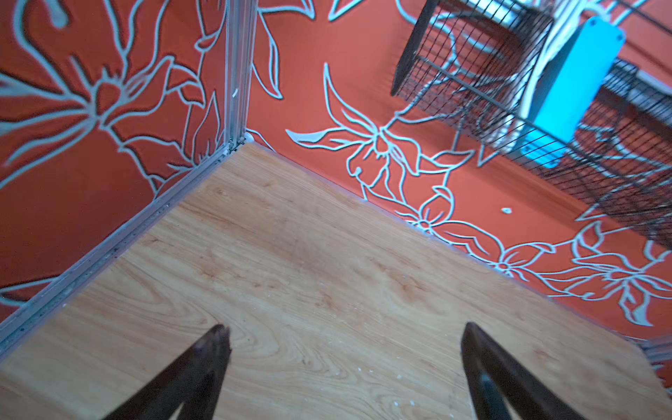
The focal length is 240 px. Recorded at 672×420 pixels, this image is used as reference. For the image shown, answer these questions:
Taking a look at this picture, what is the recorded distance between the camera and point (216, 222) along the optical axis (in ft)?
1.305

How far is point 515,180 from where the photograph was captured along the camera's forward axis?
1.555 feet

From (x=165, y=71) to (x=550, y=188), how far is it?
27.24 inches

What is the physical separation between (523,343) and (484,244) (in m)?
0.201

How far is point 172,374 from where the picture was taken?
65 mm

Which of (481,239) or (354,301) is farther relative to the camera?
(481,239)

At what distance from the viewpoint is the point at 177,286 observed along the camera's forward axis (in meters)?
0.320

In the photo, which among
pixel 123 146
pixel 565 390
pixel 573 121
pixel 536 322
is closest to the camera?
pixel 573 121

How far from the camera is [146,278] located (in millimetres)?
312

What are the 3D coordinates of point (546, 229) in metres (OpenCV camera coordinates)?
(0.452, 0.057, 0.519)

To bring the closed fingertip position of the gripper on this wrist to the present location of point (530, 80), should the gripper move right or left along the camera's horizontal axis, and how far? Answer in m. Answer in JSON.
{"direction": "right", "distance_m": 0.223}

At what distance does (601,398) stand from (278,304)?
2.148 feet

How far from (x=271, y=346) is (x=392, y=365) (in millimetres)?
186

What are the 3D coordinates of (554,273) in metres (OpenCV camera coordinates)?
(0.526, 0.166, 0.582)

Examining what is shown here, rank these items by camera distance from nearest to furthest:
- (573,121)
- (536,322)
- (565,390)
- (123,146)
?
(573,121) → (123,146) → (565,390) → (536,322)

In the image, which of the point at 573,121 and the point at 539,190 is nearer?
the point at 573,121

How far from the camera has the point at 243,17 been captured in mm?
406

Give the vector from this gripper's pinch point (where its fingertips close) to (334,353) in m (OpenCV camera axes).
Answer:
(-0.009, 0.154, 0.246)

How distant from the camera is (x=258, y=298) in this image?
34.9 centimetres

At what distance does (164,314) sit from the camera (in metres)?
0.296

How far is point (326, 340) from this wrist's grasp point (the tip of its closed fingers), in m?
0.289

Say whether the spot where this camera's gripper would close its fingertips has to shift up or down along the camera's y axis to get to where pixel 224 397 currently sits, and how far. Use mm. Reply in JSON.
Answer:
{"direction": "down", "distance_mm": 159}

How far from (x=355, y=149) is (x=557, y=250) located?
513mm

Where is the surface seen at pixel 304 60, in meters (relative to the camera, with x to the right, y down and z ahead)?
(-0.069, -0.249, 0.441)

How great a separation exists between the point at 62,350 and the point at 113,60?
0.298 meters

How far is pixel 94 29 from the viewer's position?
0.236m

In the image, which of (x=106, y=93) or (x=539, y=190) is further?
(x=539, y=190)
